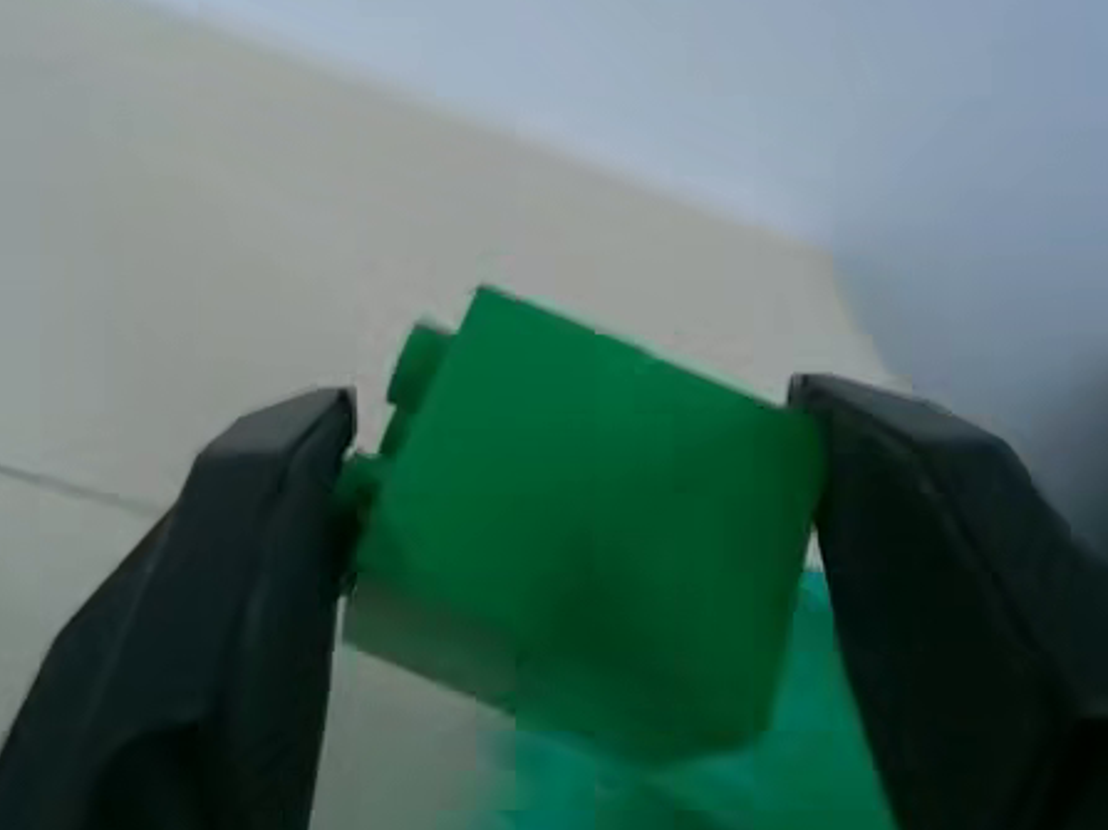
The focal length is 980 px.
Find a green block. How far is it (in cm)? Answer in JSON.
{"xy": [588, 533], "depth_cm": 8.8}
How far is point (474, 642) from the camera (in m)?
0.091
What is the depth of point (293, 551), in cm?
7.4
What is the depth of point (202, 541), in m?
0.068
